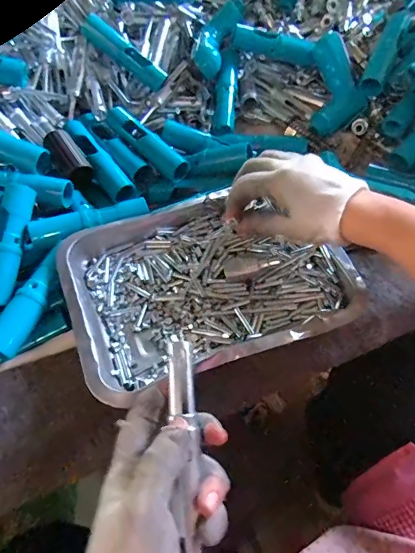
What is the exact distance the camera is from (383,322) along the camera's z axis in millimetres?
390

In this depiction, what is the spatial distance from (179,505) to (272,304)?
187 millimetres

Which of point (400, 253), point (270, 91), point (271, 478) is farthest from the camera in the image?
point (271, 478)

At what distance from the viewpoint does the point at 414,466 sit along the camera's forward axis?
435 millimetres

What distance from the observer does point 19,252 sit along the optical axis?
399mm

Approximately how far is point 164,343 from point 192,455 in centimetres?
11.9

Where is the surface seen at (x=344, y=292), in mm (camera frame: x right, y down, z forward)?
(128, 16, 376)

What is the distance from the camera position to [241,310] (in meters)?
0.367

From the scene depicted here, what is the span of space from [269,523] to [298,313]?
63.7 centimetres

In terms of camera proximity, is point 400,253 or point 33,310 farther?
point 33,310

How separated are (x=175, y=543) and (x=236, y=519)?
69.1 centimetres

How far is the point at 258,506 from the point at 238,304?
0.633m

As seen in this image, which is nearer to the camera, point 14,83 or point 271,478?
point 14,83

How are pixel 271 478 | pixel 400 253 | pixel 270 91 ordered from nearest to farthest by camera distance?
pixel 400 253, pixel 270 91, pixel 271 478

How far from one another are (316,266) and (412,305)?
102 millimetres

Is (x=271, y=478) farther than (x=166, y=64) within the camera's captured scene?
Yes

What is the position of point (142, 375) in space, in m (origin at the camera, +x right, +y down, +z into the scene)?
(-0.055, 0.083, 0.338)

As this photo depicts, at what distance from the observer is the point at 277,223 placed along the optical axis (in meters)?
0.357

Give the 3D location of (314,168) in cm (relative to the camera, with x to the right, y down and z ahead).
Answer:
(9.2, -9.3, 34.5)

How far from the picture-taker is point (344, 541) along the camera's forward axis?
44.3 cm

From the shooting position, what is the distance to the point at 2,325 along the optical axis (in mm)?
361

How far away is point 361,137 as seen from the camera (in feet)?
1.728

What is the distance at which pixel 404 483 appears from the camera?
0.438 meters
